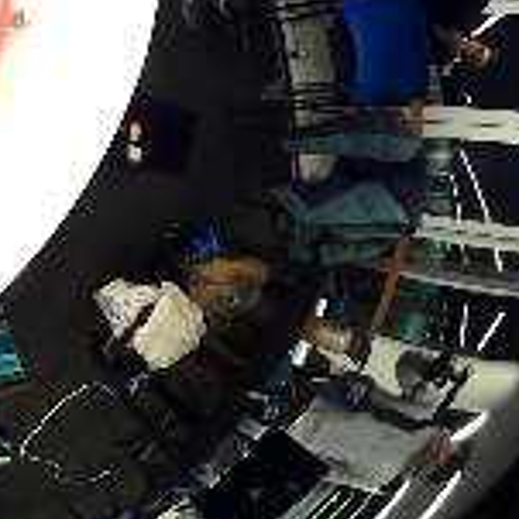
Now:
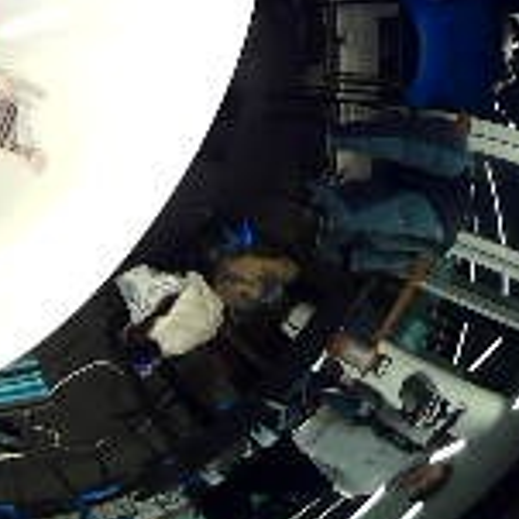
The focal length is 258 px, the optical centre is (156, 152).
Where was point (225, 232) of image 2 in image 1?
[193, 241]
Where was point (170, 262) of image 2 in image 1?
[144, 275]
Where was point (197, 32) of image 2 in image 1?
[104, 57]
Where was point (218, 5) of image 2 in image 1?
[119, 37]
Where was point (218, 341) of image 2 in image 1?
[203, 351]
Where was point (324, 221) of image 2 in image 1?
[293, 224]
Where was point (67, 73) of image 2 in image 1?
[18, 89]
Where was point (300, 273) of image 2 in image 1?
[271, 272]
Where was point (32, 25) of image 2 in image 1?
out of view
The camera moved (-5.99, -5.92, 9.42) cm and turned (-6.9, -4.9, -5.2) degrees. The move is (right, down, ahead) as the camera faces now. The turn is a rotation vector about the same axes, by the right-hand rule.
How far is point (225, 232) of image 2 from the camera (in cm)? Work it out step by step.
In image 1: (193, 241)
Lens distortion: small
Corrected for the turn = (193, 241) rotated by (6.9, 4.9, 5.2) degrees = (207, 212)
Disparity in y = 212 - 232 = -20 px
Pixels from centre = 212 - 152 = 60 px
Depth = (focal length × move down - pixels from centre × move ahead) / disparity = (258 × (-5.92) - 60 × 9.42) / (-20) = (-1527.36 - 565.2) / (-20) = -2092.56 / (-20) = 104.6 cm
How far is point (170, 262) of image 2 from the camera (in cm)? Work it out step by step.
In image 1: (144, 275)
Lens distortion: too large to triangulate
Estimated depth ≈ 118.8 cm
